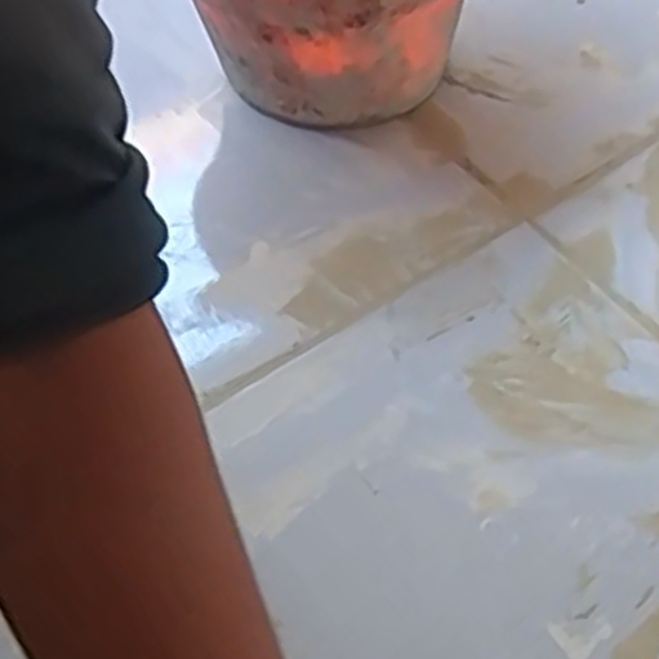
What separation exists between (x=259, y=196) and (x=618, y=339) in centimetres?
24.2

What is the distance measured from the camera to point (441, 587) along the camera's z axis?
1.502 ft

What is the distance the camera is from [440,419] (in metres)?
0.51

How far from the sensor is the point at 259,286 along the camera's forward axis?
571mm

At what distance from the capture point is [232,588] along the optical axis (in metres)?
0.32

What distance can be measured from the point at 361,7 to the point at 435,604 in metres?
0.33

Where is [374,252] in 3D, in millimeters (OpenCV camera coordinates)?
(29, -48, 585)

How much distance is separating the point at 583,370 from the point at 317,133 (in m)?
0.25

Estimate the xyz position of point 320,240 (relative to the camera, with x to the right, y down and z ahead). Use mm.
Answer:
(-3, -55, 592)

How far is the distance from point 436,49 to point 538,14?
143mm

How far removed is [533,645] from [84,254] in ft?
0.89

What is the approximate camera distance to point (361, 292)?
0.57 meters

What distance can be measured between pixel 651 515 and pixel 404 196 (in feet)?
0.85

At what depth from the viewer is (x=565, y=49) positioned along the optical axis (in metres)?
0.69

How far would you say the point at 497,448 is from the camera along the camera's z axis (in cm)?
49.6

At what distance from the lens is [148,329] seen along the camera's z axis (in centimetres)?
33.5

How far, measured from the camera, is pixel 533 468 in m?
0.49

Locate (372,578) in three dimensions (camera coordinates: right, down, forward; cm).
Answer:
(2.3, 11.8, 46.5)
